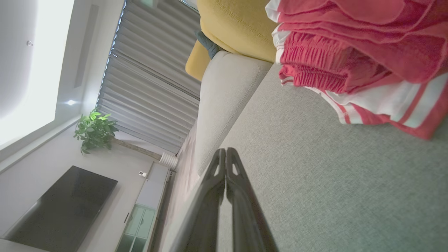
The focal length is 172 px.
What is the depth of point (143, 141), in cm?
417.1
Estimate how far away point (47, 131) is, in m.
2.905
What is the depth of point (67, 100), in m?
3.139
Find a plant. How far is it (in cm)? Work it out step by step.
Location: (94, 129)
Opposite edges: (88, 115), (104, 148)
Apparent size = sqrt((104 - 88)**2 + (148 - 115)**2) = 37 px
Real size ~ 71.1 cm
Depth = focal length * real size / apparent size = 172 * 71.1 / 37 = 330.5 cm
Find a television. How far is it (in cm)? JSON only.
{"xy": [59, 203], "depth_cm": 214.3}
